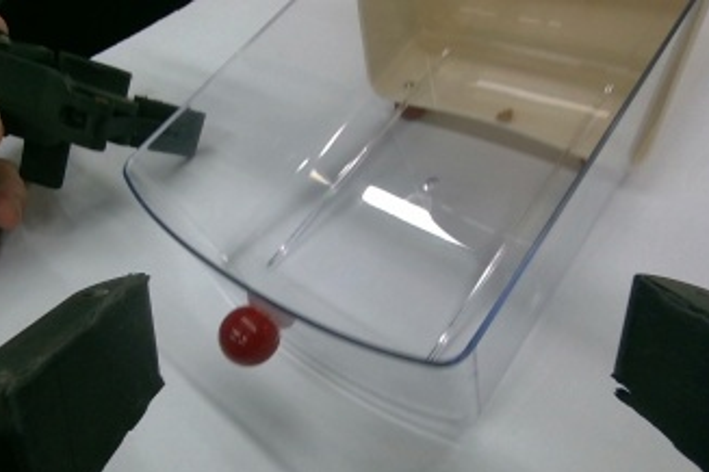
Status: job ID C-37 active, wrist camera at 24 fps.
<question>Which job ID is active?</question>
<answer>The active job ID is C-37.</answer>
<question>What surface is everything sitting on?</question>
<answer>A plain white surface</answer>
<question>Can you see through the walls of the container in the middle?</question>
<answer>Yes, its walls are see-through.</answer>
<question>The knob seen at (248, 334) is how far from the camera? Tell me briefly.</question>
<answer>5.1 inches from the camera.</answer>
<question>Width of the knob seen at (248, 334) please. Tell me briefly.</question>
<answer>Close to 0.6 inches.</answer>
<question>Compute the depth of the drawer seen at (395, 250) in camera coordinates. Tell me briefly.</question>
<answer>Somewhere near 7.4 inches.</answer>
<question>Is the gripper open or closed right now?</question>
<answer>Open</answer>
